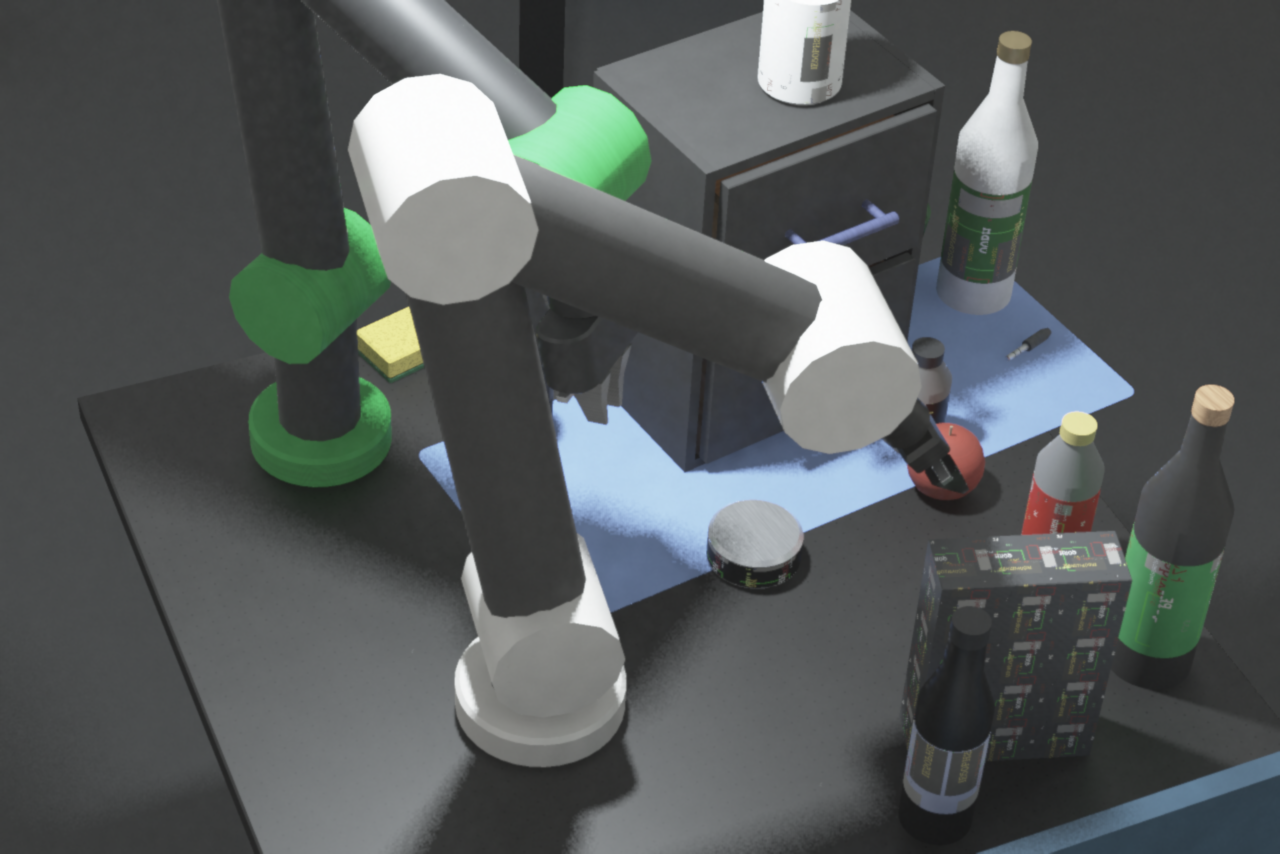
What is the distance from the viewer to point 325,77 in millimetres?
4306

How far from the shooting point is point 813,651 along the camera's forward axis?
85.90 inches

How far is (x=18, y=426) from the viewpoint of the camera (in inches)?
142.98

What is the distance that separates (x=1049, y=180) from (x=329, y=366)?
2.18 metres

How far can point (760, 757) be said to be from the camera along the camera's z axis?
6.862 ft

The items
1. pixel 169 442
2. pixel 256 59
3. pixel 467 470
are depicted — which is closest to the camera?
pixel 467 470

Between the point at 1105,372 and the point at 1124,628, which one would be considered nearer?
the point at 1124,628

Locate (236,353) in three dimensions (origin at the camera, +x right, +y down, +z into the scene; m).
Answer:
(-0.601, -0.110, 3.769)

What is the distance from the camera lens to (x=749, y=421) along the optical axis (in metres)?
2.33

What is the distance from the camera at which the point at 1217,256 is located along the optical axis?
13.252ft

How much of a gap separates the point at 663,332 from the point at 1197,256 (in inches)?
94.70

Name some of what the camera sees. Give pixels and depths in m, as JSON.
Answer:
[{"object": "bottle", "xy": [1066, 480], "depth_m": 2.182}]

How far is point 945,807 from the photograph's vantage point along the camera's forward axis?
1999 mm

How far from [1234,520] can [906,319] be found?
4.500 feet

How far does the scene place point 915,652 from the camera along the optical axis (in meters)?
2.06

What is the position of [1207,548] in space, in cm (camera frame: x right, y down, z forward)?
(46.1, 9.9, 205.4)

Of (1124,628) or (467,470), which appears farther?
(1124,628)

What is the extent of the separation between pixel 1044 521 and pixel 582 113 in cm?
57.8
